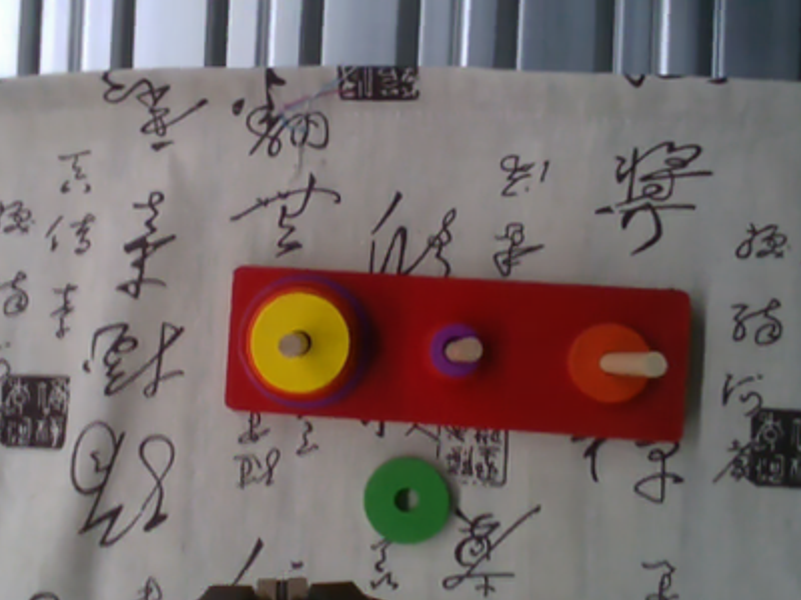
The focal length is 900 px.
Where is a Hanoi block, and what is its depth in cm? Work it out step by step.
Position in the image: (379, 347)
Edge pixels: (228, 338), (688, 367)
Apparent span = √((688 − 228)² + (367 − 338)²) = 461 px
True span ≈ 17.9 cm
Distance = focal length × true span ÷ apparent span = 900 × 17.9 ÷ 461 = 34.9 cm
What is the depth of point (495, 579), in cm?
36.5
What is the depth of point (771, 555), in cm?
35.8
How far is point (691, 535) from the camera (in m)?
0.36
